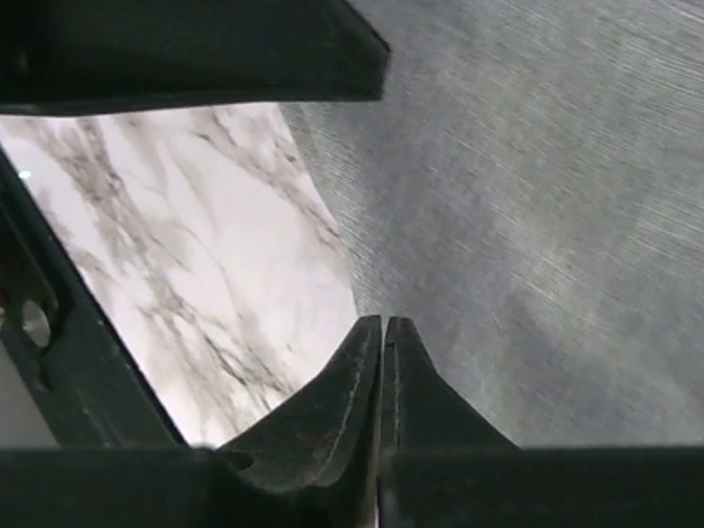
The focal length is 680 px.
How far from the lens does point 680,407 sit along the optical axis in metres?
0.173

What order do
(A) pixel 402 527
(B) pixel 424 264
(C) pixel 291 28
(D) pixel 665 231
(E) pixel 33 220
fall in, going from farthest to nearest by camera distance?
(E) pixel 33 220, (B) pixel 424 264, (D) pixel 665 231, (C) pixel 291 28, (A) pixel 402 527

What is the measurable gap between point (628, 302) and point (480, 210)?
0.051 meters

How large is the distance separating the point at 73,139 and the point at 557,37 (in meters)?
0.269

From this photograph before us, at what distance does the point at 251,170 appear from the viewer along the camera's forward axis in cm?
26.7

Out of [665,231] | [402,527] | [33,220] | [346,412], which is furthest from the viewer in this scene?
[33,220]

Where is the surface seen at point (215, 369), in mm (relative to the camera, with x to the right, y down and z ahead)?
(-62, 48, 320)

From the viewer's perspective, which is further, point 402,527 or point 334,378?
point 334,378

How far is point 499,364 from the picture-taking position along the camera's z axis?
0.208 m

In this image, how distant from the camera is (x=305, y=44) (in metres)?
0.146

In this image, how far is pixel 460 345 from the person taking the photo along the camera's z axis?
0.703ft

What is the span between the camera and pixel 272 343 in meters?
0.286

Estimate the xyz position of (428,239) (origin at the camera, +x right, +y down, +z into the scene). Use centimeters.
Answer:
(2.4, -0.8, 21.4)

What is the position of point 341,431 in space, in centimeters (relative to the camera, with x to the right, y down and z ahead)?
(-0.1, 2.1, 8.6)

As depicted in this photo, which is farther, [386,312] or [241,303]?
[241,303]

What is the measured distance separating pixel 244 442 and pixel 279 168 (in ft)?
0.597

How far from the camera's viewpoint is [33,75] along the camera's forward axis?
141mm

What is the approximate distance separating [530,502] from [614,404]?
170 mm

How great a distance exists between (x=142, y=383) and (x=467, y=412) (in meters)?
0.312

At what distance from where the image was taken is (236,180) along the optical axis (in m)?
0.275

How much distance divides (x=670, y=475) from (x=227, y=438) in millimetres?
313

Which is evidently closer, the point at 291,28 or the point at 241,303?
the point at 291,28

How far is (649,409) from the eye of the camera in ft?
0.589
